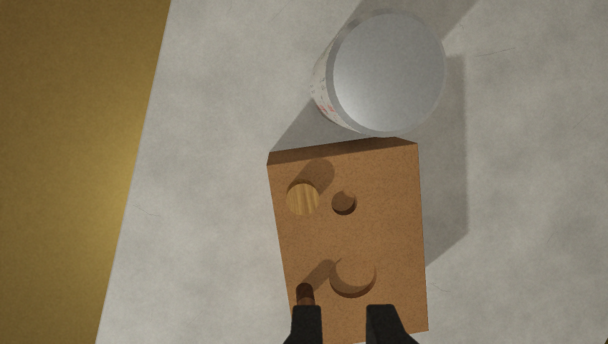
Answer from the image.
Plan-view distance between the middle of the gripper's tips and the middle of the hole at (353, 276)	7.6 centimetres
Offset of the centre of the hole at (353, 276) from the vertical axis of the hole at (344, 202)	6.3 centimetres
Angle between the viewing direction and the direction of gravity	13°
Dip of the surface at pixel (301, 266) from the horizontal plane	0°
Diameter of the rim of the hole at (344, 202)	2.0 centimetres
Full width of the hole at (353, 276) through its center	3.9 centimetres
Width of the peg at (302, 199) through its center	2.3 centimetres
